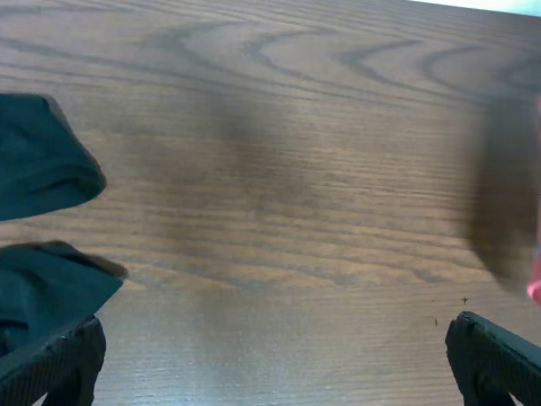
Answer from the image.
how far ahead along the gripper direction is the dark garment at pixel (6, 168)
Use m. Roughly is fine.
0.20m

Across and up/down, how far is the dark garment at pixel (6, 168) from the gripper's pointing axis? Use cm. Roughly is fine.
22cm left / 3cm down

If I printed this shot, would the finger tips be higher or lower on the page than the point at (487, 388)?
higher

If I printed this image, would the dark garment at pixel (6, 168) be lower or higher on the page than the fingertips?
higher

